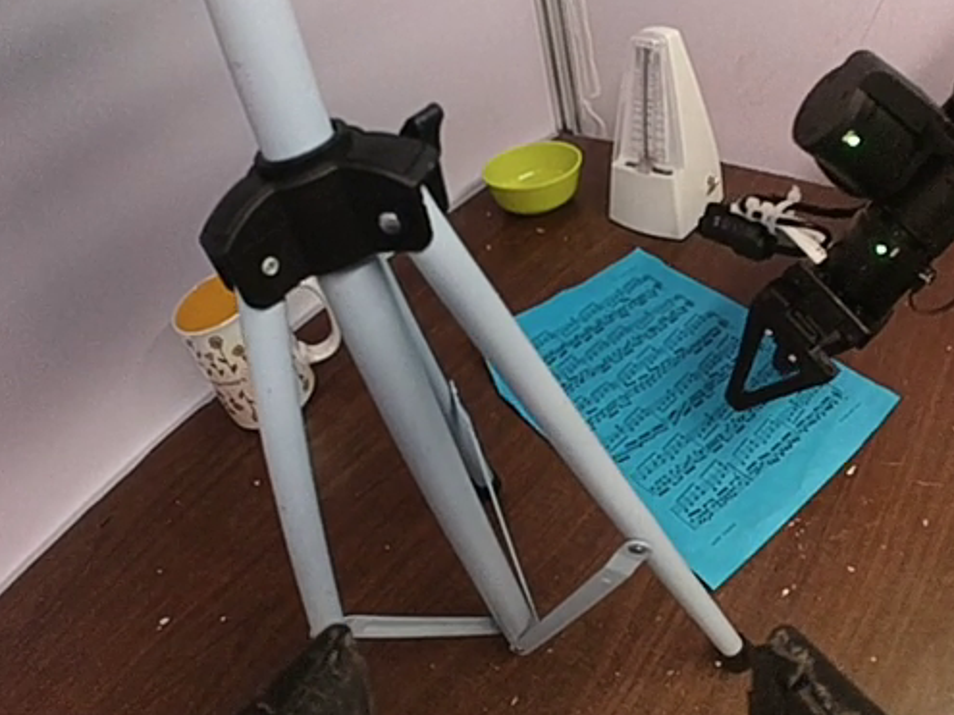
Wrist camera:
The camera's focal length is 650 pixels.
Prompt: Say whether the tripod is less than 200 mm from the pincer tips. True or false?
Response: True.

